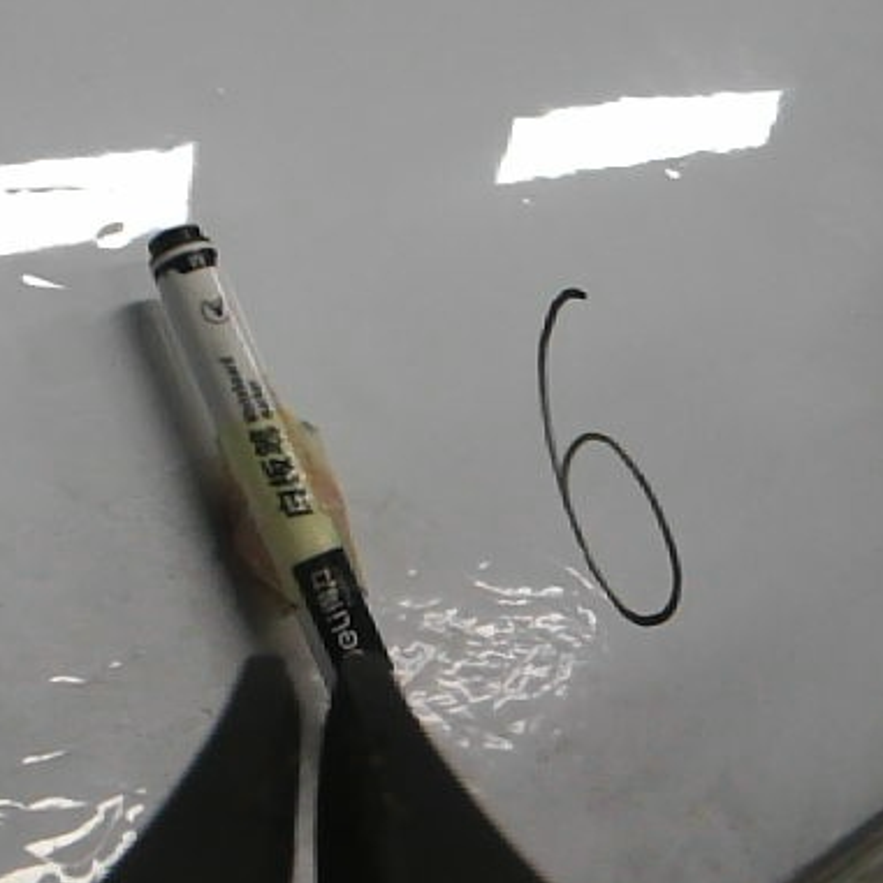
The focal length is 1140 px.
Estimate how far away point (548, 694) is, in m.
0.279
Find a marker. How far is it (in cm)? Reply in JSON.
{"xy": [253, 425], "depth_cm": 24.3}
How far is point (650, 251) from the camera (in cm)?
34.9
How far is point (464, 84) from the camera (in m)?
0.336
